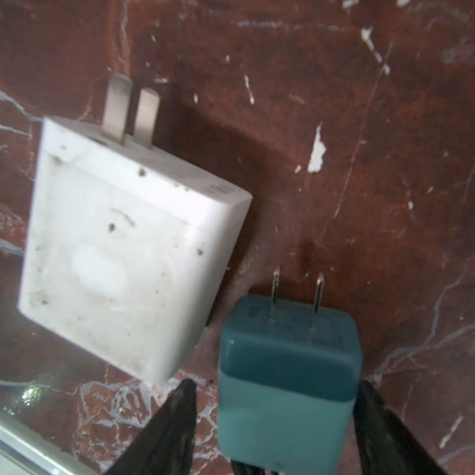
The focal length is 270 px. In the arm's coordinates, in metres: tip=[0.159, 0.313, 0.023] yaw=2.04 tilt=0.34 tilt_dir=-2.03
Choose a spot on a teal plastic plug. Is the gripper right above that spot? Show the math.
Teal plastic plug: pixel (289, 365)
Going straight down, the gripper lands at: (267, 392)
Gap right in the image ~ 0.009 m
Gap up in the image ~ 0.019 m
Image right, in the arm's axes = (cos(yaw), sin(yaw)) = (cos(2.04), sin(2.04)) = (-0.452, 0.892)
Image up, in the arm's axes = (-sin(yaw), cos(yaw)) = (-0.892, -0.452)
Move = gap right * image right + gap up * image up = 0.009 * (-0.452, 0.892) + 0.019 * (-0.892, -0.452) = (-0.021, -0.001) m
New position = tip + move = (0.159, 0.313) + (-0.021, -0.001) = (0.138, 0.312) m
Length of the move = sqrt((-0.021)**2 + (-0.001)**2) = 0.021 m
Lined up (within 0.02 m)? 0.021 >= 0.02, so no
